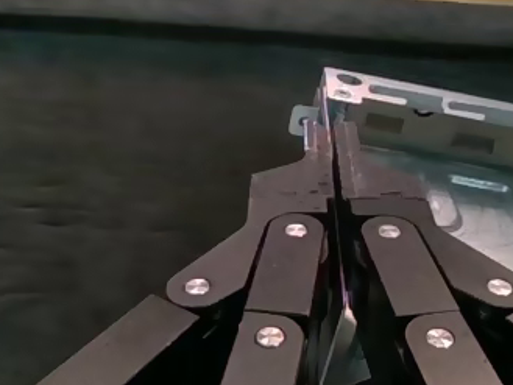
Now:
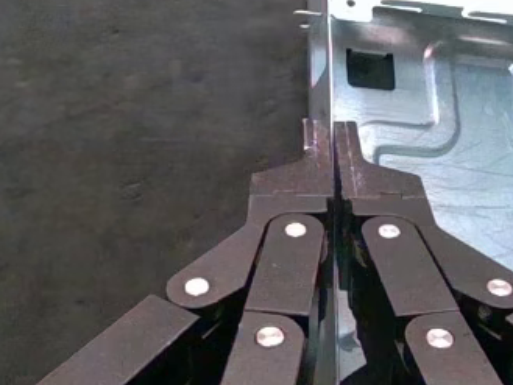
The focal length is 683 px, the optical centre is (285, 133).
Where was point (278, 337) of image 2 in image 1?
on the gripper
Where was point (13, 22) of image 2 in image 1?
[252, 151]
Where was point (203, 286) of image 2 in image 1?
on the gripper
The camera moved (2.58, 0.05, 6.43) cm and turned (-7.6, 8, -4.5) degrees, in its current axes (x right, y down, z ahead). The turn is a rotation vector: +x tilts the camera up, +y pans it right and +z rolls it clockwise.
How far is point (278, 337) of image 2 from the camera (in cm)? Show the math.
In image 1: it moves with the camera, so can't triangulate
Depth ≈ 8.7 cm
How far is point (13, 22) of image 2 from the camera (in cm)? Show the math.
In image 1: (252, 151)
Lens distortion: small
With the camera's turn undone = (252, 151) rotated by (7.6, -8, 4.5) degrees = (157, 53)
Shift in x = 157 - 13 = 144 px
Pixels from centre = 157 - 285 = -128 px
Depth = (focal length · move right - pixels from centre · move ahead) / shift = (683 · 2.58 - (-128) · 6.43) / 144 = (1762.14 - (-823.04)) / 144 = 2585.18 / 144 = 18.0 cm
